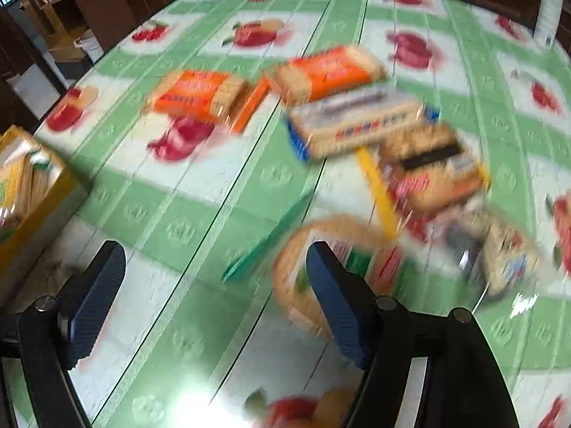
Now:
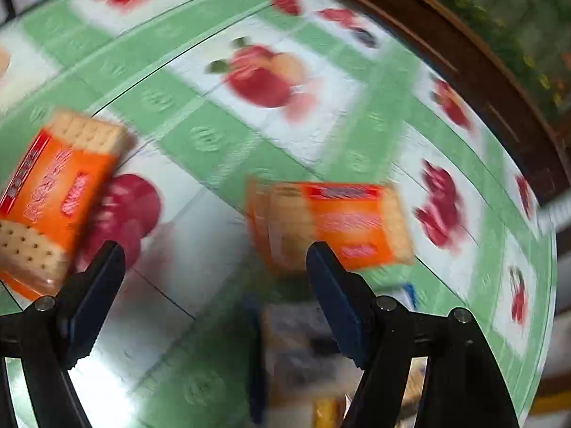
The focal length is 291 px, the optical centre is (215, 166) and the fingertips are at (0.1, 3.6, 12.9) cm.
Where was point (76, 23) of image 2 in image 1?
[132, 57]
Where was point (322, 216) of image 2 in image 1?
[308, 67]
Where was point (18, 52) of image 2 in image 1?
[101, 84]
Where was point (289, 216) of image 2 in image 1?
[289, 74]
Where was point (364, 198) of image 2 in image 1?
[331, 51]
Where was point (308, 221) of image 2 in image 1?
[300, 72]
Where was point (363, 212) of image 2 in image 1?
[334, 57]
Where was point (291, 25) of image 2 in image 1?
[266, 4]
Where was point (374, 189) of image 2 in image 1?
[338, 47]
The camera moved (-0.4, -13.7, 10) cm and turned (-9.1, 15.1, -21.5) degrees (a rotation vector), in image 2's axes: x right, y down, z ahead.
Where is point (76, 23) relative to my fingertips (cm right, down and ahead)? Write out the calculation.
Same point in image 1: (132, 57)
Lens distortion: too large to triangulate
Estimated depth ≈ 23.8 cm
Right of the camera ≈ -13.7 cm
Down from the camera ≈ -14.1 cm
From the fingertips = (right, down, depth) - fingertips = (-13.7, -14.1, 23.8) - (0.1, 3.6, 12.9) = (-13.8, -17.7, 10.9) cm
Between the fingers? no
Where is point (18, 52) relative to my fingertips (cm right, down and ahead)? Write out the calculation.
Same point in image 1: (101, 84)
Lens distortion: too large to triangulate
Estimated depth ≈ 20.9 cm
Right of the camera ≈ -18.3 cm
Down from the camera ≈ -10.6 cm
From the fingertips = (right, down, depth) - fingertips = (-18.3, -10.6, 20.9) - (0.1, 3.6, 12.9) = (-18.4, -14.2, 8.0) cm
Between the fingers? no
